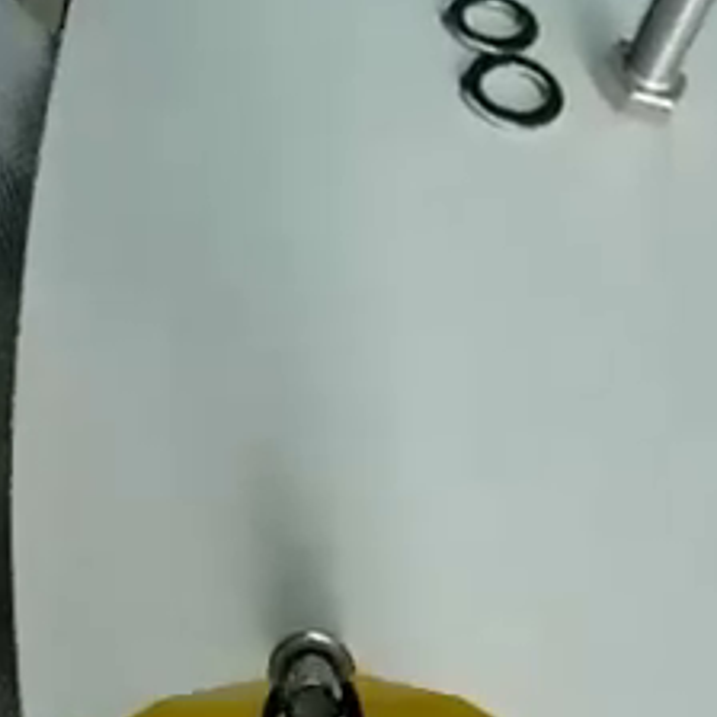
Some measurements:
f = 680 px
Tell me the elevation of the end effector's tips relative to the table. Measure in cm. The drop is 3 centimeters.
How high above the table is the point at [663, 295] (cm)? Its height is 0 centimeters.
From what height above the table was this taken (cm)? It's 17 centimeters up.
